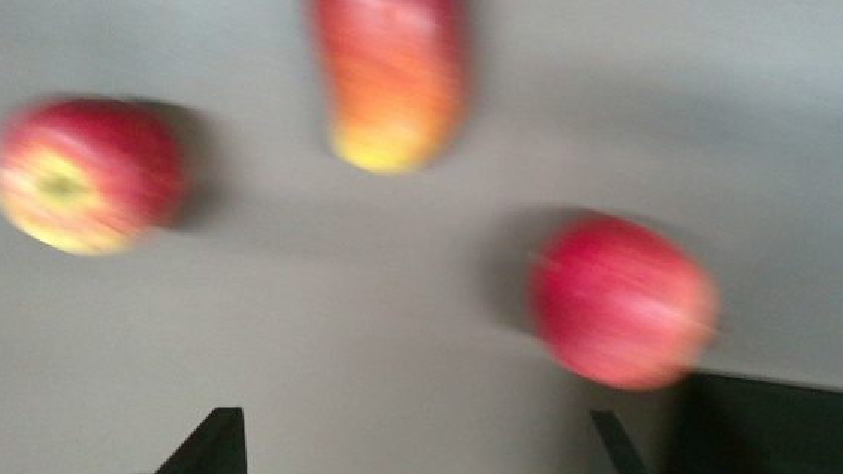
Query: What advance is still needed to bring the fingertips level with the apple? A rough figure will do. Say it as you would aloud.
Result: three inches
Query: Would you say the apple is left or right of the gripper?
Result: left
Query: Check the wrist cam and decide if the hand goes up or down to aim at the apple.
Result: up
